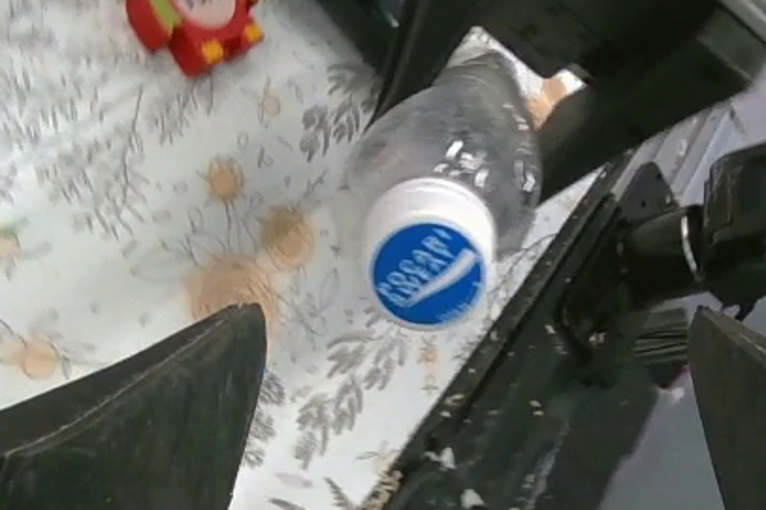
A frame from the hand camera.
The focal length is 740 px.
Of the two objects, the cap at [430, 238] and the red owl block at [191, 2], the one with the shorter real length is the cap.
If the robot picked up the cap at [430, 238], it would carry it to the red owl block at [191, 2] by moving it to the left in the frame.
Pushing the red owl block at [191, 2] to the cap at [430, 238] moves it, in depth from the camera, closer
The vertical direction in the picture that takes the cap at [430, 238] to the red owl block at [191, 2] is up.
